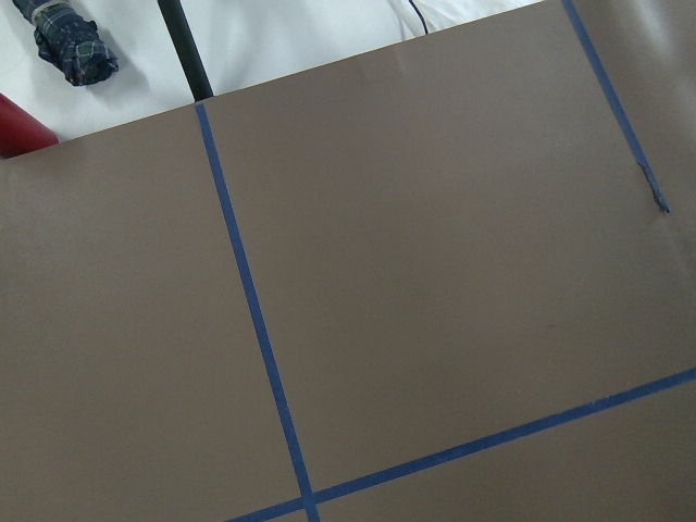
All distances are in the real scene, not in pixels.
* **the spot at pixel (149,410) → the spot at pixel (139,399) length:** 1.4 centimetres
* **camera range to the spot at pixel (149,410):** 46.1 centimetres
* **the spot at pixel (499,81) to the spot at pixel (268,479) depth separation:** 6.8 centimetres
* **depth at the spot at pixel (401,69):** 52.0 centimetres
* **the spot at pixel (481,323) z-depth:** 46.9 centimetres
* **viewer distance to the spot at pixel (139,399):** 46.3 centimetres
